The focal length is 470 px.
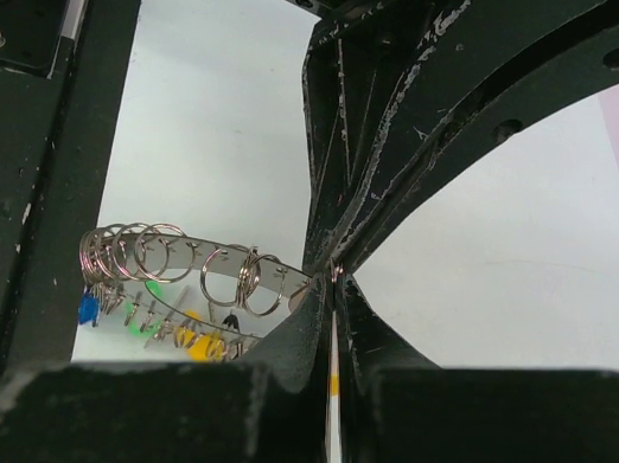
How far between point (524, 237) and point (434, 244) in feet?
0.472

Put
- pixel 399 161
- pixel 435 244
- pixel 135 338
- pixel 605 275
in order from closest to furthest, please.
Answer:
pixel 399 161, pixel 135 338, pixel 435 244, pixel 605 275

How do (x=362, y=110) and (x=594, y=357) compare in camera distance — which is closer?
(x=362, y=110)

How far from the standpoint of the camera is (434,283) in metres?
0.453

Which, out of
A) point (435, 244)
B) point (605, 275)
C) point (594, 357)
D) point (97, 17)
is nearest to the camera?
point (97, 17)

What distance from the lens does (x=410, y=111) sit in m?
0.123

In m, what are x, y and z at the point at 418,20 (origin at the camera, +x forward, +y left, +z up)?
(0.123, -0.029, 0.057)

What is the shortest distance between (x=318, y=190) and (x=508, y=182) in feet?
1.513

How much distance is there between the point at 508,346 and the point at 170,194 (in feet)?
1.182

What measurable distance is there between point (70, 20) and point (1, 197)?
0.528 ft

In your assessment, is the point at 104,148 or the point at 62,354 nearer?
the point at 62,354

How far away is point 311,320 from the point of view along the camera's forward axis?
4.01 inches

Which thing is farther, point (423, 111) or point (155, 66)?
point (155, 66)

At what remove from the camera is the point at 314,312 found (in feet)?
0.351

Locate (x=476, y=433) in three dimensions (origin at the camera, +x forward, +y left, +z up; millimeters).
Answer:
(31, -11, -14)

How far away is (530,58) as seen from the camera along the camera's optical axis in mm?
110

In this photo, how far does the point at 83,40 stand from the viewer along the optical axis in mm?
384

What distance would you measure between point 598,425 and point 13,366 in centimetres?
33.3

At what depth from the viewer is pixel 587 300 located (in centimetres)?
54.8

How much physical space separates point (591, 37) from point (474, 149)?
4.2 centimetres

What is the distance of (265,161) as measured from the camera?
0.415 m

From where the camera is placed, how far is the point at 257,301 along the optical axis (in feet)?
1.193

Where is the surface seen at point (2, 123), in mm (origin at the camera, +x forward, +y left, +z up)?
(332, 212, 75)
